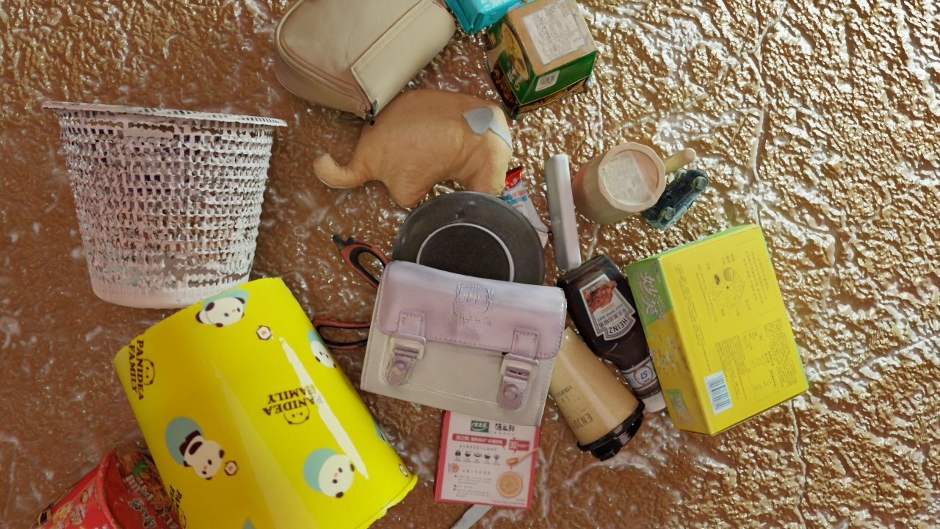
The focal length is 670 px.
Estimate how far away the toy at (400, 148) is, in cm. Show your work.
Edges: (313, 162), (511, 134)
Actual size across the view ≈ 22.9 cm
Apparent size = sqrt((511 - 313)^2 + (162 - 134)^2) = 200 px
Distance = focal length * actual size / apparent size = 670 * 22.9 / 200 = 76.7 cm
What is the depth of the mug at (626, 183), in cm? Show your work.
Edges: (576, 208), (693, 149)
Actual size across the view ≈ 15.3 cm
Apparent size = sqrt((693 - 576)^2 + (208 - 149)^2) = 131 px
Distance = focal length * actual size / apparent size = 670 * 15.3 / 131 = 78.3 cm
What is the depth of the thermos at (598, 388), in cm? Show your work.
Edges: (555, 360), (630, 439)
Actual size across the view ≈ 12.8 cm
Apparent size = sqrt((630 - 555)^2 + (439 - 360)^2) = 109 px
Distance = focal length * actual size / apparent size = 670 * 12.8 / 109 = 78.7 cm
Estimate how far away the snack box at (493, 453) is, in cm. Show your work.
Edges: (438, 455), (534, 467)
Actual size across the view ≈ 11.4 cm
Apparent size = sqrt((534 - 438)^2 + (467 - 455)^2) = 97 px
Distance = focal length * actual size / apparent size = 670 * 11.4 / 97 = 78.7 cm
